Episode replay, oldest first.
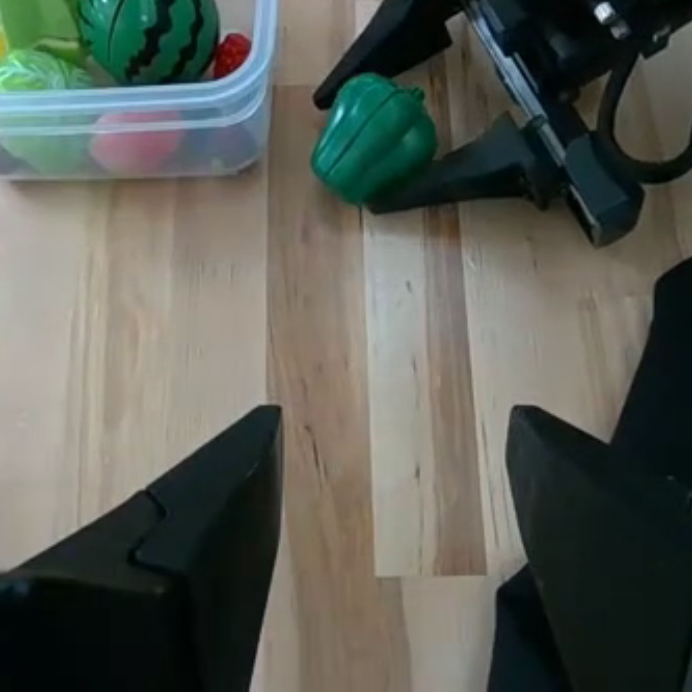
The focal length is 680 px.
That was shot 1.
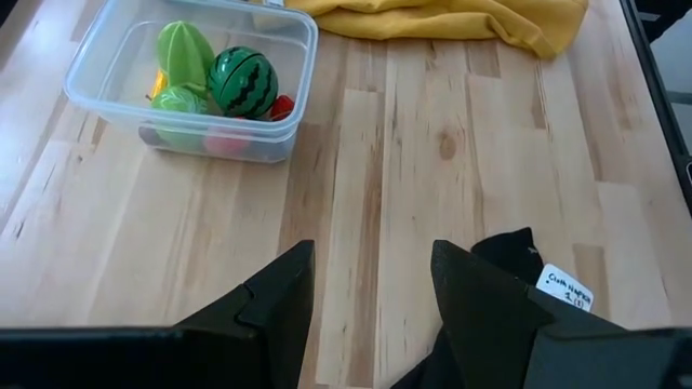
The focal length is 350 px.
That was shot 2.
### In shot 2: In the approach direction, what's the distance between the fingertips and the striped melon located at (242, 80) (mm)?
roughly 213 millimetres

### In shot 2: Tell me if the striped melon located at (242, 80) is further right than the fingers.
no

